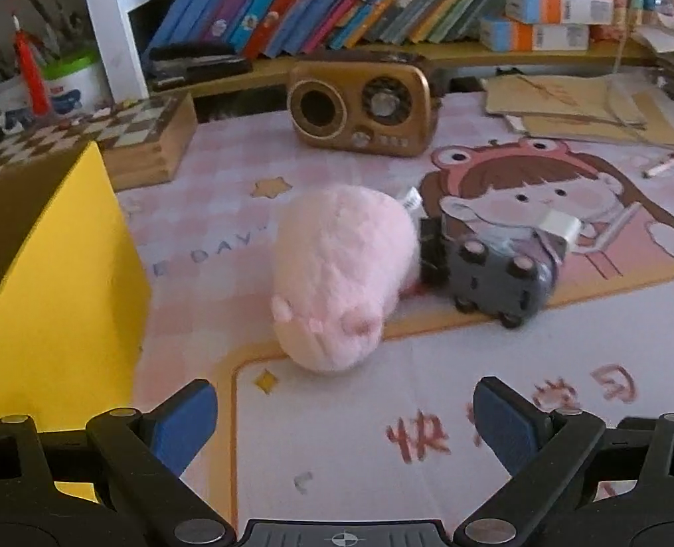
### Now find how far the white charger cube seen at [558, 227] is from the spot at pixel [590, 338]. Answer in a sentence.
The distance from the spot at pixel [590, 338] to the white charger cube seen at [558, 227] is 79 millimeters.

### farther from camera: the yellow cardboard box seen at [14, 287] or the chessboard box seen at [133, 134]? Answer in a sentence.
Ranking the yellow cardboard box seen at [14, 287] and the chessboard box seen at [133, 134] by depth, the farther comes out as the chessboard box.

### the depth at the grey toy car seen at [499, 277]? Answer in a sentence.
The grey toy car seen at [499, 277] sits 261 millimeters from the camera.

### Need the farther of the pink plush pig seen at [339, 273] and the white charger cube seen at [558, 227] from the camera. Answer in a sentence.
From the camera's viewpoint, the farther of the pink plush pig seen at [339, 273] and the white charger cube seen at [558, 227] is the white charger cube.

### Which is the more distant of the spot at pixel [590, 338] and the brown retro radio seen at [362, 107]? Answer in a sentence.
Comparing the spot at pixel [590, 338] with the brown retro radio seen at [362, 107], the object at greater depth is the brown retro radio seen at [362, 107].

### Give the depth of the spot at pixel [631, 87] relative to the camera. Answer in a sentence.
From where the picture was taken, the spot at pixel [631, 87] is about 520 millimeters away.

